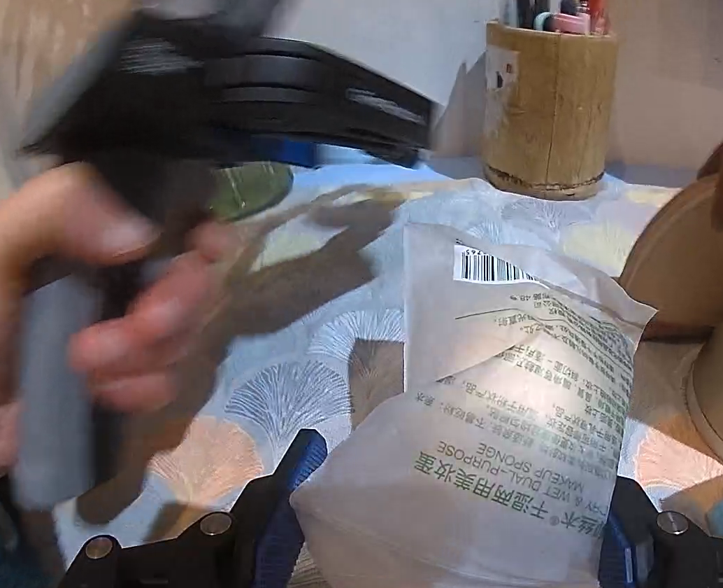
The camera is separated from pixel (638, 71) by 11 inches.
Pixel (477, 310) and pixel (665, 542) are 3 inches apart.
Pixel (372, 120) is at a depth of 5 inches.
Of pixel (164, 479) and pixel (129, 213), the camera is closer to pixel (129, 213).
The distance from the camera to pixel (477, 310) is 4 inches.
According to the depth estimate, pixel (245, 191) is 13 inches from the camera.
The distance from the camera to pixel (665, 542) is 2 inches.
